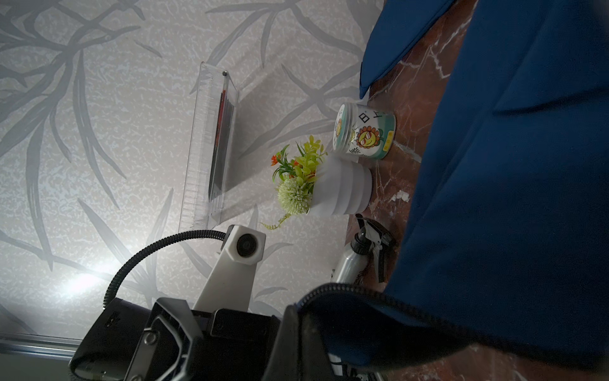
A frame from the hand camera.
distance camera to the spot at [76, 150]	559 mm
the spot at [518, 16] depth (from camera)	159 mm
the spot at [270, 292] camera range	621 mm
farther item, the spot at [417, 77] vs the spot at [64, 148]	The spot at [64, 148]
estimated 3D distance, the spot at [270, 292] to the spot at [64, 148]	654 mm
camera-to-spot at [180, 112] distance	562 mm
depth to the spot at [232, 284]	199 mm
